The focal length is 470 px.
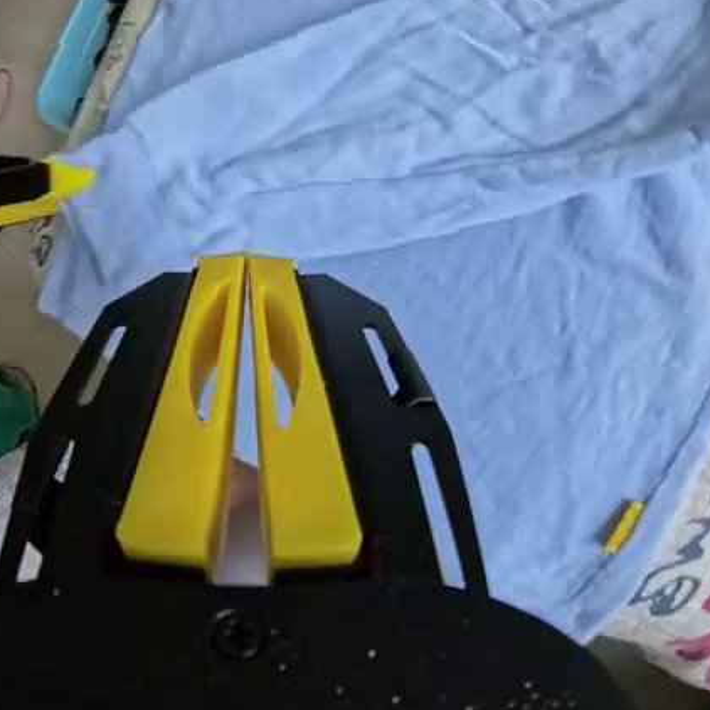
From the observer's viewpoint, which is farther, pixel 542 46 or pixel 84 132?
pixel 84 132

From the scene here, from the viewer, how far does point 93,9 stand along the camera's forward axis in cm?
88.8

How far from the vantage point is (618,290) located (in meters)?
0.349

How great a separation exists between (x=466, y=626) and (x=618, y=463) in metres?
0.381

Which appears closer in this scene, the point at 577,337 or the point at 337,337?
the point at 337,337

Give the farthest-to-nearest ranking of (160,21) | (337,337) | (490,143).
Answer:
(160,21)
(490,143)
(337,337)

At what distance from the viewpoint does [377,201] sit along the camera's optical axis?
0.378m

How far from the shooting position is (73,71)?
3.113ft

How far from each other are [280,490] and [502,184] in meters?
0.323

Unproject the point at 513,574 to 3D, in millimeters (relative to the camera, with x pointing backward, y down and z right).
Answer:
(-412, 201, 150)

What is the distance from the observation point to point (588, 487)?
0.376 m

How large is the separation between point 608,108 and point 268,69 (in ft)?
0.978

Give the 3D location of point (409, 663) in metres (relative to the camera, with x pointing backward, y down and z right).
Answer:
(-0.050, 0.036, 0.008)

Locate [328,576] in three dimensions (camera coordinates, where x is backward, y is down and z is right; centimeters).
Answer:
(-6.5, 3.1, -0.3)

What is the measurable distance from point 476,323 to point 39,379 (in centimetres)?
177.2

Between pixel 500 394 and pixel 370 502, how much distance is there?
1.115ft

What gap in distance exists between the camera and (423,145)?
1.139 feet

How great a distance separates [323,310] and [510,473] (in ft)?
1.133

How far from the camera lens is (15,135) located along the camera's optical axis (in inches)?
57.97

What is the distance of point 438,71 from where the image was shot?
1.083 feet

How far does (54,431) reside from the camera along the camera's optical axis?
0.069 meters

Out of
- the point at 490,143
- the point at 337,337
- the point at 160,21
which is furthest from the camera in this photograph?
the point at 160,21
